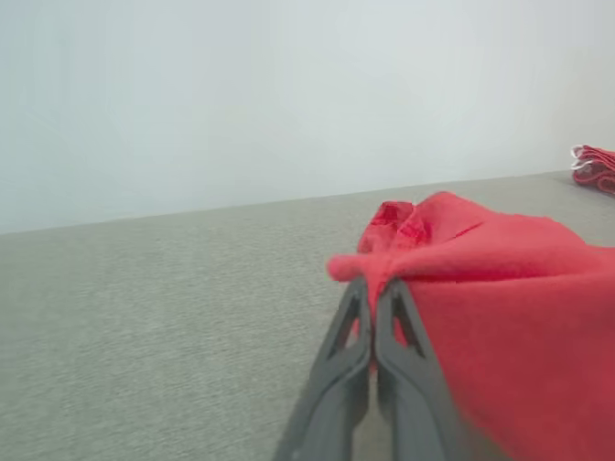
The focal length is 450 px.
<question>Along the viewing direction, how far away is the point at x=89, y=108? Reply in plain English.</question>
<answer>In camera coordinates, the point at x=89, y=108 has a depth of 53.1 centimetres.</answer>
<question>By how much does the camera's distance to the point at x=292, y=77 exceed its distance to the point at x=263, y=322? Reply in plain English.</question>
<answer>Taking the point at x=263, y=322 as the reference, the point at x=292, y=77 is farther away by 31.3 centimetres.</answer>
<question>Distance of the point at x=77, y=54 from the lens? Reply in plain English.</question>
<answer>The point at x=77, y=54 sits 51.0 centimetres from the camera.</answer>
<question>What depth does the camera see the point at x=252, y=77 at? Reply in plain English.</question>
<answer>Along the camera's viewing axis, the point at x=252, y=77 is 56.9 centimetres out.</answer>
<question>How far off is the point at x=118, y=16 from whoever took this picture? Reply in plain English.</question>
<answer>The point at x=118, y=16 sits 50.8 centimetres from the camera.</answer>
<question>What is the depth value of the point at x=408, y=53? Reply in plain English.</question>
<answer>In camera coordinates, the point at x=408, y=53 has a depth of 61.4 centimetres.</answer>
